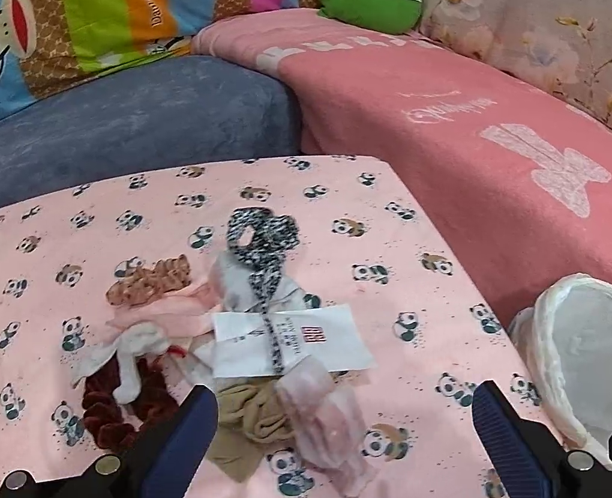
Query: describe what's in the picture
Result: A pile of scrunchies and other soft fabric items with a white printed packet or paper sits on a pink panda-print cloth, with blue and pink covered seating behind, a lined white bin at the right and dark gripper fingers at the bottom.
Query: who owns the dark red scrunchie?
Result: Can't tell who owns it from a photo.
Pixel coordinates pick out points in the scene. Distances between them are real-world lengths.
Query: Can you measure the spot at 594,431 to the spot at 155,258?
Result: 60.2 cm
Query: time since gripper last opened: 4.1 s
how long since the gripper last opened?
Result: It last opened 4.1 s ago.
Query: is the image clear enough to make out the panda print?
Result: Yes, it's a bit soft but evenly lit, and the pandas are easy to make out.
